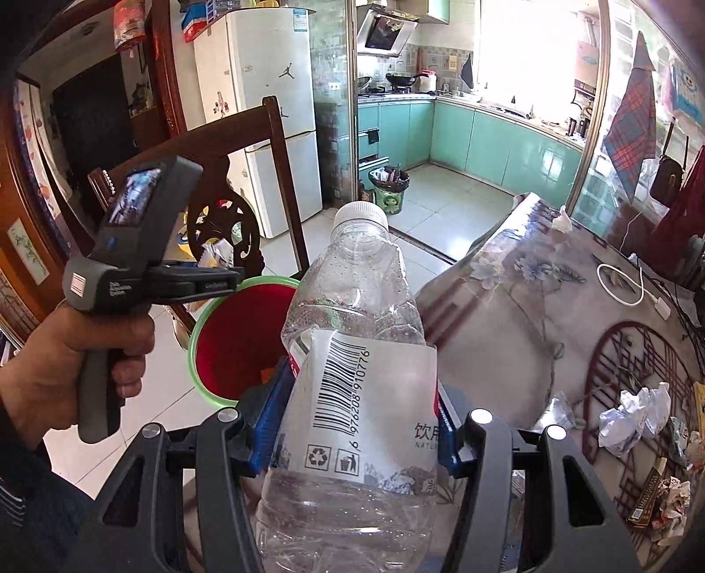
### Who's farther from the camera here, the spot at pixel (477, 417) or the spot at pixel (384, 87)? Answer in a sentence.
Looking at the spot at pixel (477, 417) and the spot at pixel (384, 87), the one further back is the spot at pixel (384, 87).

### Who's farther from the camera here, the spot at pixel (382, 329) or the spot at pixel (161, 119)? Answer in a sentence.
Looking at the spot at pixel (382, 329) and the spot at pixel (161, 119), the one further back is the spot at pixel (161, 119).

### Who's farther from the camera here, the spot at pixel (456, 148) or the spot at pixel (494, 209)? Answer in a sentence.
Looking at the spot at pixel (456, 148) and the spot at pixel (494, 209), the one further back is the spot at pixel (456, 148).

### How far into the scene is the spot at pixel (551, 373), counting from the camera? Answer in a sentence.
The z-distance from the camera to the spot at pixel (551, 373) is 0.24 metres.

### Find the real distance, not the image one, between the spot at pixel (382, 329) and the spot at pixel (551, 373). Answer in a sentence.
The 3D distance between the spot at pixel (382, 329) and the spot at pixel (551, 373) comes to 0.27 metres.

